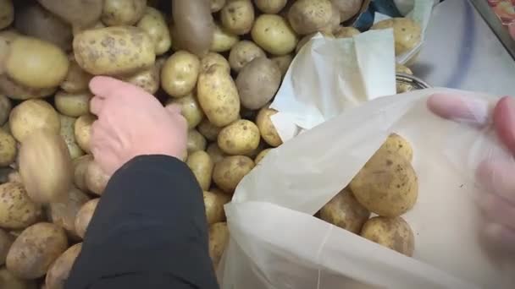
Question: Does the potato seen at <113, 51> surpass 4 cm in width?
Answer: yes

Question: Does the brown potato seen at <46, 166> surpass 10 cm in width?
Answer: no

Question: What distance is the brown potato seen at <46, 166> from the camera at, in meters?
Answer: The brown potato seen at <46, 166> appears at a camera distance of 0.889 m.

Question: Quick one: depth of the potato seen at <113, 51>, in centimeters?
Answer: From the lens, the potato seen at <113, 51> is about 91.3 cm away.

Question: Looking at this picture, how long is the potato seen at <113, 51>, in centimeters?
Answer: The true length of the potato seen at <113, 51>, not its pixel size, is 9.2 cm.

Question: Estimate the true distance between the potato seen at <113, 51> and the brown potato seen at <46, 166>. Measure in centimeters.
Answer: Taking depth into account, the potato seen at <113, 51> and the brown potato seen at <46, 166> are 15.3 cm apart.

